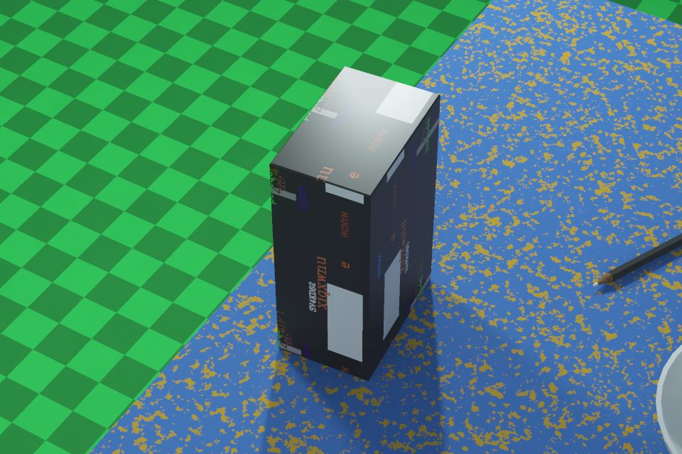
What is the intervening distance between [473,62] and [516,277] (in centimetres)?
22.7

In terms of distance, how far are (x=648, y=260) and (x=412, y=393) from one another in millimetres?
194

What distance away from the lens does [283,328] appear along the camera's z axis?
3.179 ft

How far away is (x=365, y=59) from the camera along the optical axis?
217.7cm

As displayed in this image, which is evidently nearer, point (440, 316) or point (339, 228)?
point (339, 228)

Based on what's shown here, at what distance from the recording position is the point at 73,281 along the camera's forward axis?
187.6cm

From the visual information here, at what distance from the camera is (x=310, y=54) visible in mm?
2185

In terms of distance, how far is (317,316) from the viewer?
0.945 meters

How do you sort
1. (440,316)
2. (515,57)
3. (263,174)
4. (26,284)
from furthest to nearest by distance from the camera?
1. (263,174)
2. (26,284)
3. (515,57)
4. (440,316)

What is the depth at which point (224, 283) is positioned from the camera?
187.3 cm

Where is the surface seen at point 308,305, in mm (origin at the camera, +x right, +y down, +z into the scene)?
(-20, 47, 942)

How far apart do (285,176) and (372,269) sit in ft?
0.249

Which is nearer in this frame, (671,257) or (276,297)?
(276,297)

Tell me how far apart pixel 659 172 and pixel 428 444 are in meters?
0.295

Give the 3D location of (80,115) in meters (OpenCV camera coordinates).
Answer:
(-0.350, -0.149, 2.094)

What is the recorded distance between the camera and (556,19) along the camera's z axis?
1.227 metres

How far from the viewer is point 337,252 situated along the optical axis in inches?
35.33

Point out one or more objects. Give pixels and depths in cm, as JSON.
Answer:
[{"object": "box", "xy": [354, 220], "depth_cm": 87.3}]
